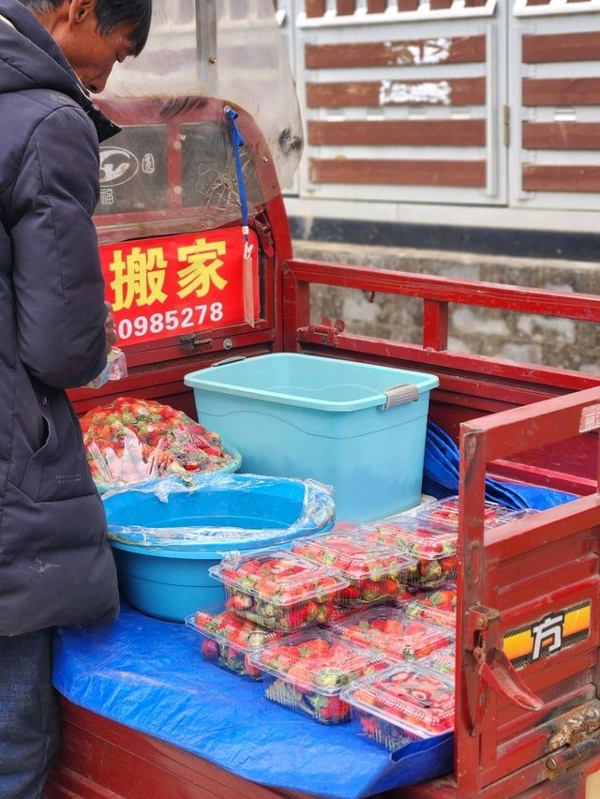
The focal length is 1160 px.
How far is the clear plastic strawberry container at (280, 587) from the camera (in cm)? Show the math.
Edge pixels: (217, 566), (333, 615)
Real size ≈ 25.1 cm
Size in pixels = √((333 − 217)² + (615 − 566)²) = 126 px
Distance = focal length × real size / size in pixels = 1160 × 25.1 / 126 = 231.1 cm
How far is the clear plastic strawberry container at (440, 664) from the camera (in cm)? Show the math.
Edge pixels: (452, 644), (452, 679)
Real size ≈ 6.6 cm
Size in pixels = 679 − 644 = 35 px
Distance = focal length × real size / size in pixels = 1160 × 6.6 / 35 = 218.7 cm
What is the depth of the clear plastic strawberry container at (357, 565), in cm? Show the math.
Edge pixels: (293, 543), (404, 591)
Real size ≈ 25.2 cm
Size in pixels = √((404 − 293)² + (591 − 543)²) = 121 px
Distance = focal length × real size / size in pixels = 1160 × 25.2 / 121 = 241.6 cm
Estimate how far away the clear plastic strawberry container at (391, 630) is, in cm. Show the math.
Edge pixels: (331, 628), (451, 640)
Real size ≈ 23.9 cm
Size in pixels = √((451 − 331)² + (640 − 628)²) = 121 px
Distance = focal length × real size / size in pixels = 1160 × 23.9 / 121 = 229.1 cm
